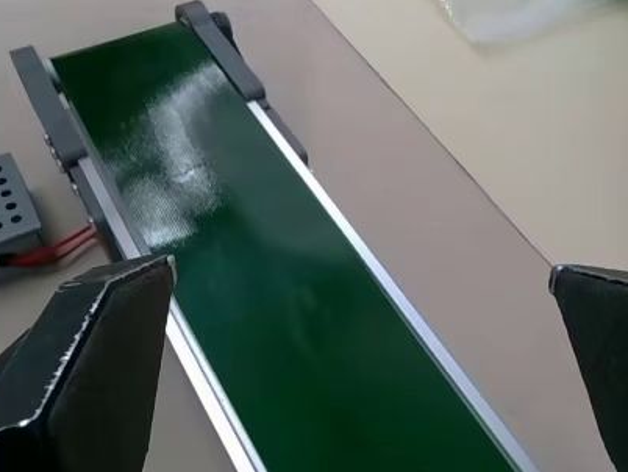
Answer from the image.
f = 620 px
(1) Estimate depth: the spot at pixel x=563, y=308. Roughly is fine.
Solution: Approx. 4 inches.
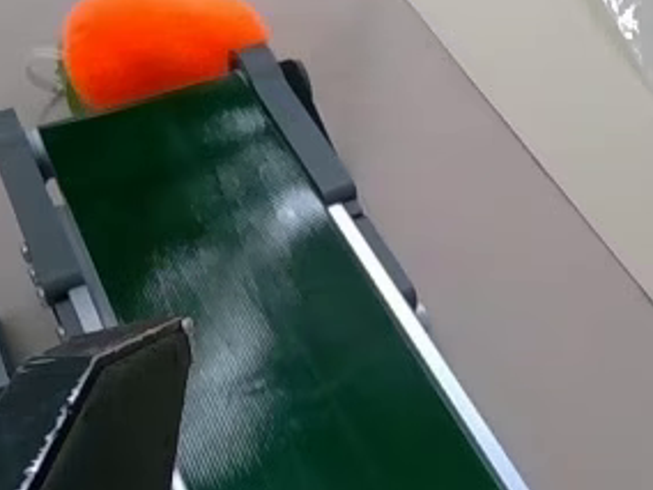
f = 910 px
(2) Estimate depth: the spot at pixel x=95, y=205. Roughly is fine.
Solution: Approx. 13 inches.
